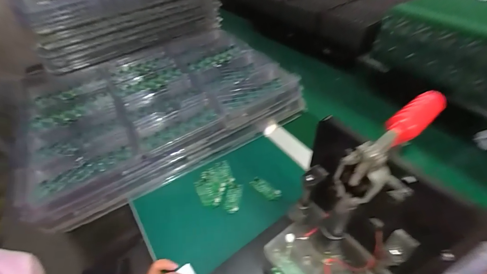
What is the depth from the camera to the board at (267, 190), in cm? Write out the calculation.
Edges: (252, 180), (279, 198)
True size parallel to the image plane ≈ 5.8 cm
Size in the image = √((279 - 252)² + (198 - 180)²) = 32 px
Focal length ≈ 240 px
Depth = focal length × true size / size in the image = 240 × 5.8 / 32 = 43.5 cm
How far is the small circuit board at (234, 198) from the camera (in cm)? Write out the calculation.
Edges: (236, 184), (229, 213)
True size parallel to the image plane ≈ 5.3 cm
Size in the image = √((236 - 229)² + (213 - 184)²) = 30 px
Depth = focal length × true size / size in the image = 240 × 5.3 / 30 = 42.4 cm
